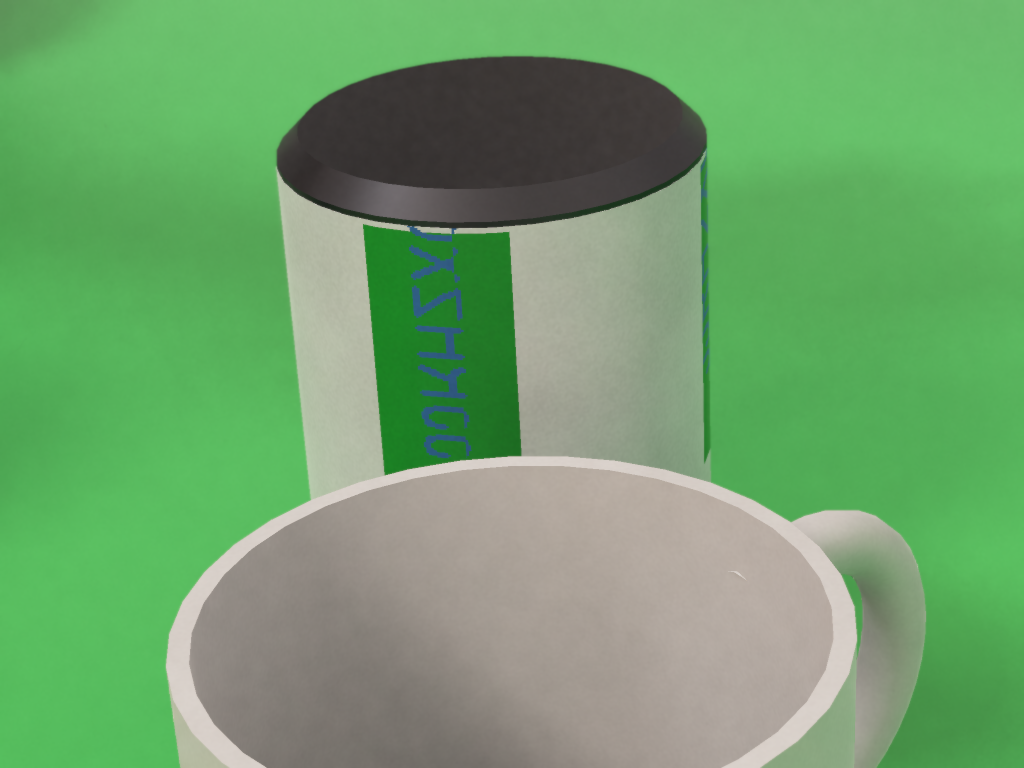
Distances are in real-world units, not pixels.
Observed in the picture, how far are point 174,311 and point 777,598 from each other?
298 mm

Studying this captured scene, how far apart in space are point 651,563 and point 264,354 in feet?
0.782

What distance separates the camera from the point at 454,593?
341 millimetres

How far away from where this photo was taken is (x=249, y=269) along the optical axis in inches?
23.77

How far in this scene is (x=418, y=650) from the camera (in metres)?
0.344

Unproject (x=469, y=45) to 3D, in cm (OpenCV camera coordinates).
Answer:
(-1.5, -11.8, 77.0)

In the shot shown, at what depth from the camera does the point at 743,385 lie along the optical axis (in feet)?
1.728

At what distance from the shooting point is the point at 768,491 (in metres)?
0.481

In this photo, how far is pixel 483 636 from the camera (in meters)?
0.346

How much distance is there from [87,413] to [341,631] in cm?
21.2

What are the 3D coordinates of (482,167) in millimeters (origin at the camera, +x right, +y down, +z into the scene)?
(-5, -35, 358)

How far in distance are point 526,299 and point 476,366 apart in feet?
0.047

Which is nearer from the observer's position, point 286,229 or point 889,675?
point 889,675

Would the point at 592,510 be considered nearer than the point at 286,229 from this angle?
Yes

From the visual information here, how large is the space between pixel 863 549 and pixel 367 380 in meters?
0.088

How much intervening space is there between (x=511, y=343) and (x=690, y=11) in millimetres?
457

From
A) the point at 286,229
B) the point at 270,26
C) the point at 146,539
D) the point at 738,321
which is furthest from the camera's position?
the point at 270,26

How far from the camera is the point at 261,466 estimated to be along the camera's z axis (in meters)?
0.502

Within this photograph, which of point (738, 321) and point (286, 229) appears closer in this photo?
point (286, 229)

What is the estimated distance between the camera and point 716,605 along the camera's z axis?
0.329 metres

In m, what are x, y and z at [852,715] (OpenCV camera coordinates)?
(0.044, 0.043, 0.288)

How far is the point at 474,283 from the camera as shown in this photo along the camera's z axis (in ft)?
1.157

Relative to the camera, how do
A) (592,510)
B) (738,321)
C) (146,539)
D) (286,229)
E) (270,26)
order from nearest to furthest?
1. (592,510)
2. (286,229)
3. (146,539)
4. (738,321)
5. (270,26)
